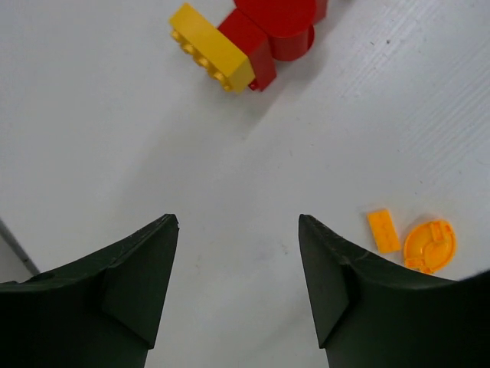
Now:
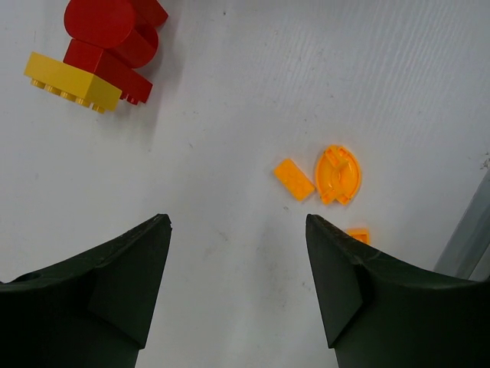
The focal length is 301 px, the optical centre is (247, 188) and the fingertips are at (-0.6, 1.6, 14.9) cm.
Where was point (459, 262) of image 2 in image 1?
out of view
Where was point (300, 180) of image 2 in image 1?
[391, 235]
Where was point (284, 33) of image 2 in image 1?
[442, 90]
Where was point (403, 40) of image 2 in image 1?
out of view
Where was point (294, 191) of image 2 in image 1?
[380, 243]
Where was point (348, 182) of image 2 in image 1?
[437, 258]
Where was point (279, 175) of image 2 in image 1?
[372, 222]
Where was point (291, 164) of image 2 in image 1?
[387, 215]
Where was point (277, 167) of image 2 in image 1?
[373, 213]
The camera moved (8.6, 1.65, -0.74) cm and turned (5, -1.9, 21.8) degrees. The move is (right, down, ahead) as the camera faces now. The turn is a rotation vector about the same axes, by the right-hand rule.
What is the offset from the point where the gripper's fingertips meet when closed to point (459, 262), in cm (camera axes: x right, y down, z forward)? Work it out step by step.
Match in image 1: out of view, so can't triangulate
Depth by eye ~ 20.7 cm
Right of the camera ~ 14.8 cm
Down from the camera ~ 5.2 cm
Offset = (right, down, depth) - fingertips = (14.8, 5.2, 20.7) - (-0.6, 1.6, 14.9) = (15.4, 3.6, 5.8) cm
If I closed now, would that point be between the fingertips? no
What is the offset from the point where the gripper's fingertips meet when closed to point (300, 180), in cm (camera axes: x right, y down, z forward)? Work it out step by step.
Match in image 1: (391, 235)
Lens distortion: small
With the camera's turn undone = (391, 235) rotated by (-5, 1.9, -21.8) degrees = (417, 202)
Parallax in x = 417 - 300 = 117 px
Pixels from centre = 417 - 247 = 170 px
Depth = (focal length * move right - pixels from centre * move ahead) / parallax = (301 * 8.6 - 170 * (-0.74)) / 117 = (2588.6 - (-125.8)) / 117 = 2714.4 / 117 = 23.2 cm
Right of the camera = (x - centre x) * depth / focal length = (300 - 247) * 23.2 / 301 = 4.1 cm
Down from the camera = (y - centre y) * depth / focal length = (180 - 188) * 23.2 / 301 = -0.6 cm
Offset = (right, down, depth) - fingertips = (4.1, -0.6, 23.2) - (-0.6, 1.6, 14.9) = (4.7, -2.2, 8.3) cm
If I closed now, would that point be between the fingertips? no
